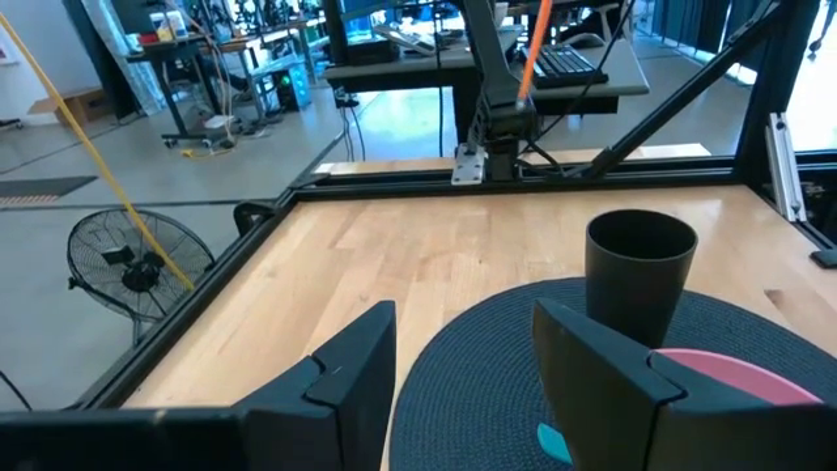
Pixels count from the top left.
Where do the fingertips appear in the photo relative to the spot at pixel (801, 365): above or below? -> above
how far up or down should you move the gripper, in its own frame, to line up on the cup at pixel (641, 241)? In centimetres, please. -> 6.6 centimetres down
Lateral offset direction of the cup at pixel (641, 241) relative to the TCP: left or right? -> right
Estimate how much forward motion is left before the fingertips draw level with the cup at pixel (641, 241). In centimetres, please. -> 23.5 centimetres
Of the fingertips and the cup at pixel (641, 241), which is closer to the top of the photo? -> the cup at pixel (641, 241)
